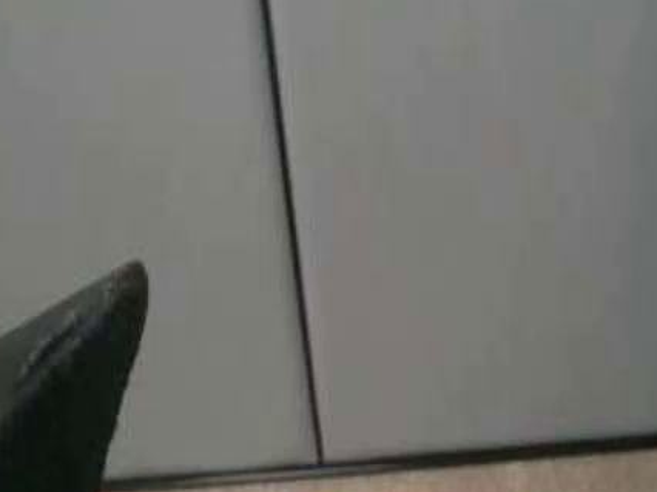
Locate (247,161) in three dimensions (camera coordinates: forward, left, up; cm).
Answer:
(71.4, 7.3, 5.9)

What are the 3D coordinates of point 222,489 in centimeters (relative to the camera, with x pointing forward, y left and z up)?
(86.5, 11.8, -20.8)

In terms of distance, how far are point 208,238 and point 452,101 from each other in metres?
0.258

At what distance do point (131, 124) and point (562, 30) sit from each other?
0.390 meters

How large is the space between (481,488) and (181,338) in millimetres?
344

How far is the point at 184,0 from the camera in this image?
65.9 centimetres

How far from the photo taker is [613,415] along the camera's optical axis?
2.607 feet

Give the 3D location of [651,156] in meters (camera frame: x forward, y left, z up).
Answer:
(0.672, -0.300, 0.063)

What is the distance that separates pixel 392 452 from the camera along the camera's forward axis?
844 mm

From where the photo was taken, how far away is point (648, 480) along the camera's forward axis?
2.548 feet

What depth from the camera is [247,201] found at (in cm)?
73.1

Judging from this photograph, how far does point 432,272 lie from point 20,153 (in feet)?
1.299

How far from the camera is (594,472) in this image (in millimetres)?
800

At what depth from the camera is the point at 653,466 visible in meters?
0.790

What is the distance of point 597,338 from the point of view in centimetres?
75.7

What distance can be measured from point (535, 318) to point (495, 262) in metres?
0.067

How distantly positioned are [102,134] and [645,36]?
491 millimetres

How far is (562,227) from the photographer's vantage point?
71.1cm
